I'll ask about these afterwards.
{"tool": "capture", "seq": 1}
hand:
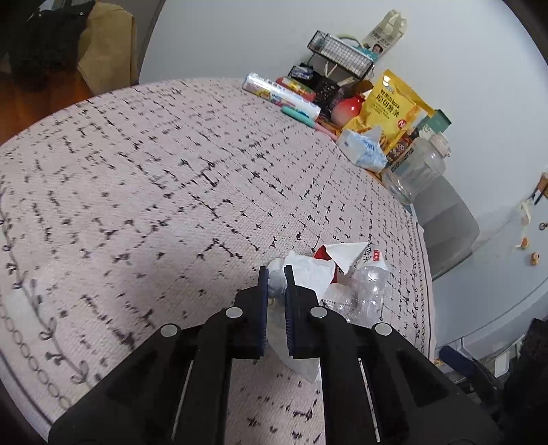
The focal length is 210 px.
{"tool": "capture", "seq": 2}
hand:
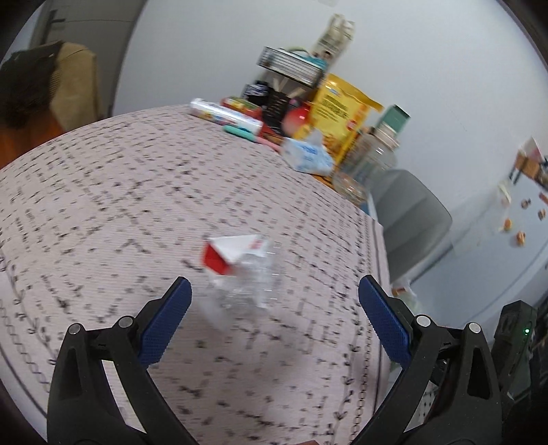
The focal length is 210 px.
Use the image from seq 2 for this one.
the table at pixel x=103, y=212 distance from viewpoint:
18.7 cm
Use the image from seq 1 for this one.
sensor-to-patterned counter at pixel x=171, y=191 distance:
17.5 cm
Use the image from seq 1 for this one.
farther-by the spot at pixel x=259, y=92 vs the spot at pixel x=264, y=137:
11.3 cm
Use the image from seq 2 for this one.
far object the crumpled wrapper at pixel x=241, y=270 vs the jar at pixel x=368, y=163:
the jar
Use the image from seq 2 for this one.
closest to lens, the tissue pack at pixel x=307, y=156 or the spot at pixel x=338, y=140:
the tissue pack at pixel x=307, y=156
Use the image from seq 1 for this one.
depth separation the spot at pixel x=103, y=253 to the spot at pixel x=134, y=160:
6.0 cm
